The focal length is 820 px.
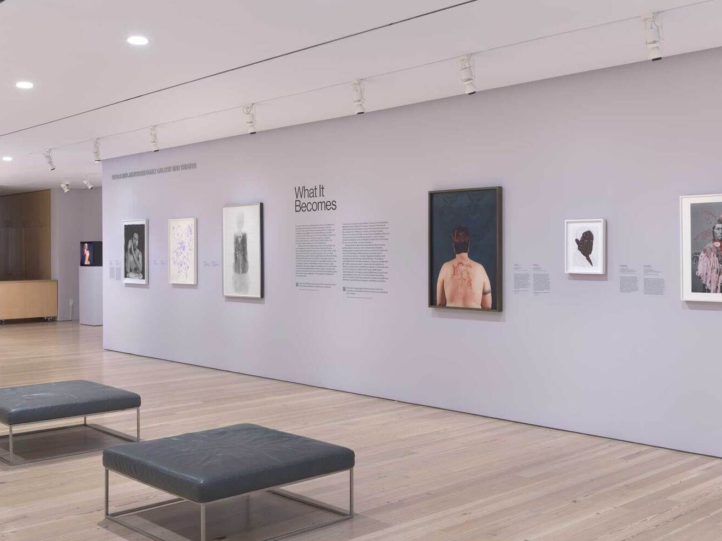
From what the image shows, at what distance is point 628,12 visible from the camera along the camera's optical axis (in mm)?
5799

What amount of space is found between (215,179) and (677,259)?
727cm

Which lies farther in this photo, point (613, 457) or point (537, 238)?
point (537, 238)

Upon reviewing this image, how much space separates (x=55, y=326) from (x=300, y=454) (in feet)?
54.4

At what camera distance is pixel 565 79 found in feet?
25.5

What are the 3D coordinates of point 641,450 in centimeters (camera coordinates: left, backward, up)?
(-243, -707, -156)

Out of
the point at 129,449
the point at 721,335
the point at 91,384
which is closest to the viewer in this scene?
the point at 129,449

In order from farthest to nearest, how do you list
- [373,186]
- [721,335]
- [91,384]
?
1. [373,186]
2. [91,384]
3. [721,335]

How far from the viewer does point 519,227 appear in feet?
26.9

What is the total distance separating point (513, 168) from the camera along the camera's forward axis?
8.24m

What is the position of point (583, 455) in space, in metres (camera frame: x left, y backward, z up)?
(-1.88, -6.90, -1.56)

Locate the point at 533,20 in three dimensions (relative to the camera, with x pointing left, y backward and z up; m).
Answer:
(-1.29, -6.04, 1.86)

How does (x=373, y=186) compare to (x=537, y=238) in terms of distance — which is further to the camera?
(x=373, y=186)

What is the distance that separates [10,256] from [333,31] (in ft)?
67.5

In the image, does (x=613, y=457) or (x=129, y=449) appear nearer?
(x=129, y=449)

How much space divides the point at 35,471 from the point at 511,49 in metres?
5.24

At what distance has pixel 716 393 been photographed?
6746 millimetres

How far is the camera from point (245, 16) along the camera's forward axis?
19.8 ft

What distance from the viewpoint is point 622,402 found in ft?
24.3

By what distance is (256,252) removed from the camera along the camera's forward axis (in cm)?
1140

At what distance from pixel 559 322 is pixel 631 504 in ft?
8.41

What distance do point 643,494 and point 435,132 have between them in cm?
466

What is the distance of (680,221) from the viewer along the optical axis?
692 centimetres
